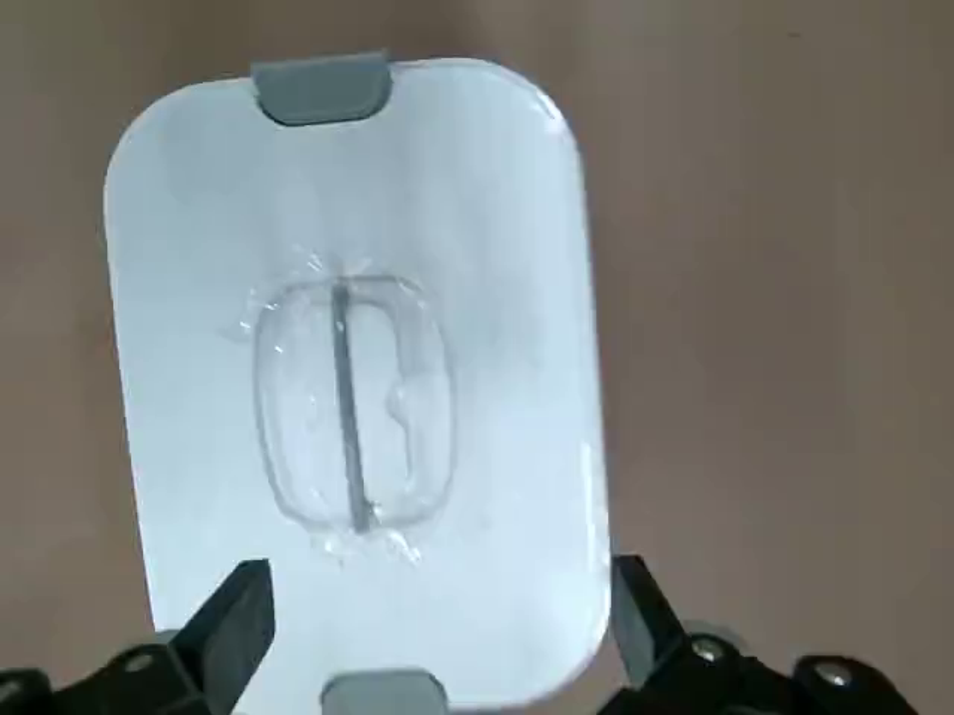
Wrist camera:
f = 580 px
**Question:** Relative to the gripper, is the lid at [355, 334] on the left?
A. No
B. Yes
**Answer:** B

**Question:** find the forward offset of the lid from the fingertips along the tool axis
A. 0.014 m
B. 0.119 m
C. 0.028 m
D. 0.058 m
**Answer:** B

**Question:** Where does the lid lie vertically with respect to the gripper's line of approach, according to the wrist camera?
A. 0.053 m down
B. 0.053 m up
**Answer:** B

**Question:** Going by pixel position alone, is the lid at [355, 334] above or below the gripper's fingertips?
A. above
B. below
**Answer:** A

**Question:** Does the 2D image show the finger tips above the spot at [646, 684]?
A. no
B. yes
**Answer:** B

